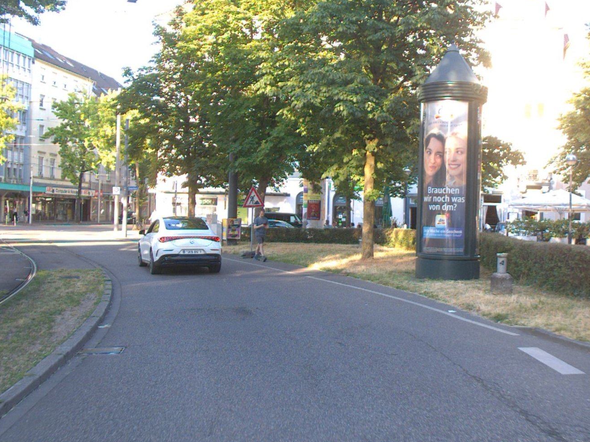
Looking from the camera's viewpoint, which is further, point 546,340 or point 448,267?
point 448,267

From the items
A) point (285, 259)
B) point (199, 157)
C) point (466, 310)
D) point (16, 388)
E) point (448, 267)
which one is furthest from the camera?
point (199, 157)

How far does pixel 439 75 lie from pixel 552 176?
139 ft

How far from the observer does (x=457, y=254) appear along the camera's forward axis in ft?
54.5

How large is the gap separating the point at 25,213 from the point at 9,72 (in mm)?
14616

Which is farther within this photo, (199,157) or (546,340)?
(199,157)

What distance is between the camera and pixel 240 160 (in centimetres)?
2913

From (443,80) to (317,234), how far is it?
66.0 feet

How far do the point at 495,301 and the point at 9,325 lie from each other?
7.45m

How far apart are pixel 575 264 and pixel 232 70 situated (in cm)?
2058

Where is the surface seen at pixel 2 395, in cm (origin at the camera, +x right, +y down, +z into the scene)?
(-248, 142, 640)

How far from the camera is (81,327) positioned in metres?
9.99

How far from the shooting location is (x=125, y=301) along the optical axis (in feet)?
45.1

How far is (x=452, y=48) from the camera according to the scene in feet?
56.6

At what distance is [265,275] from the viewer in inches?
749

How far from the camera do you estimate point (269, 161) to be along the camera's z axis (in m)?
29.0

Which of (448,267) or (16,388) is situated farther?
(448,267)

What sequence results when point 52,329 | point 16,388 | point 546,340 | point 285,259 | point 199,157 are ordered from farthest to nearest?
point 199,157
point 285,259
point 52,329
point 546,340
point 16,388

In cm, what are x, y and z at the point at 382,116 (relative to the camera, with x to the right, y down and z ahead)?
(226, -258, 1880)

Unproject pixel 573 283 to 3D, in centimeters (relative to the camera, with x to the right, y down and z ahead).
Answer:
(518, 112, 1328)

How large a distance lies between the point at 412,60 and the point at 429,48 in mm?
1612

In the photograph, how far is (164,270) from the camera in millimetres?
18768

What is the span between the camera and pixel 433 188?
1685cm
